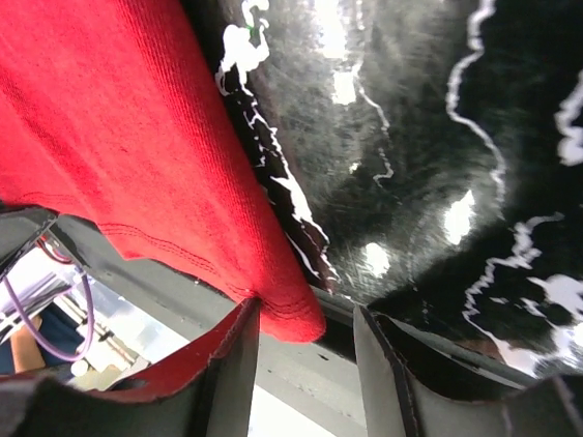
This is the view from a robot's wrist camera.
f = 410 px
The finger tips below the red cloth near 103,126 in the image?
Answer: yes
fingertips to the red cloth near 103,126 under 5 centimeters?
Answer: no
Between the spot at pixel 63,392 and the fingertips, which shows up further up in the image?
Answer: the fingertips
